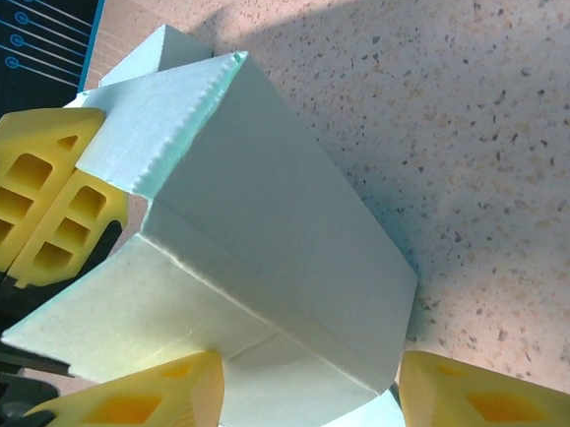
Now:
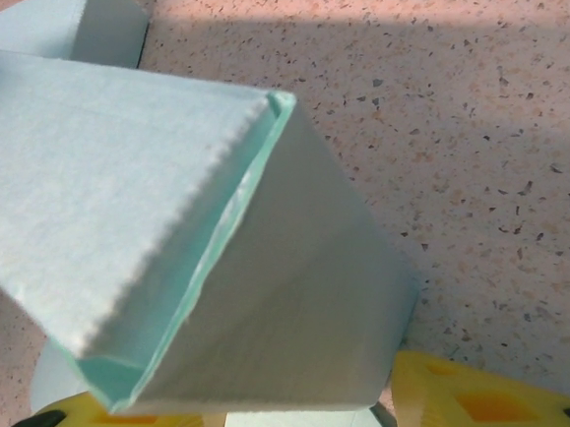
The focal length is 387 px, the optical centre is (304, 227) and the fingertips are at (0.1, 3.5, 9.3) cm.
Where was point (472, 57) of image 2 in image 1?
out of view
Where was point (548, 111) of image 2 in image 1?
[517, 21]
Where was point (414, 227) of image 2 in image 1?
[412, 155]
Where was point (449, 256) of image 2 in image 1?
[441, 172]
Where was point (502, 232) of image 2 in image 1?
[482, 141]
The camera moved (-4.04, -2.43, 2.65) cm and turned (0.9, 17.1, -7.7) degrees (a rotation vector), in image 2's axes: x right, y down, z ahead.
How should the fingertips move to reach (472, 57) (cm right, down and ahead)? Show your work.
In image 1: out of view, so can't triangulate
Depth by eye ~ 14.5 cm
Right of the camera = (x - centre x) * depth / focal length = (472 - 304) * 14.5 / 387 = 6.3 cm
Down from the camera = (y - centre y) * depth / focal length = (57 - 227) * 14.5 / 387 = -6.4 cm
Offset = (right, down, depth) - fingertips = (6.3, -6.4, 14.5) - (0.1, 3.5, 9.3) = (6.2, -9.9, 5.2) cm
Would the fingertips close on that exact spot? no
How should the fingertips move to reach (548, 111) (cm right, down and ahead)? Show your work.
In image 1: (517, 21)
Lens distortion: small
Without the rotation = (517, 21) rotated by (-0.9, -17.1, 7.7) degrees = (405, 71)
Disparity in x = 405 - 548 = -143 px
Pixels from centre = 405 - 304 = 101 px
Depth = (focal length * move right - pixels from centre * move ahead) / disparity = (387 * (-4.04) - 101 * 2.65) / (-143) = (-1563.48 - 267.65) / (-143) = -1831.13 / (-143) = 12.8 cm
Right of the camera = (x - centre x) * depth / focal length = (548 - 304) * 12.8 / 387 = 8.1 cm
Down from the camera = (y - centre y) * depth / focal length = (111 - 227) * 12.8 / 387 = -3.8 cm
Offset = (right, down, depth) - fingertips = (8.1, -3.8, 12.8) - (0.1, 3.5, 9.3) = (8.0, -7.3, 3.5) cm
Would the fingertips close on that exact spot? no
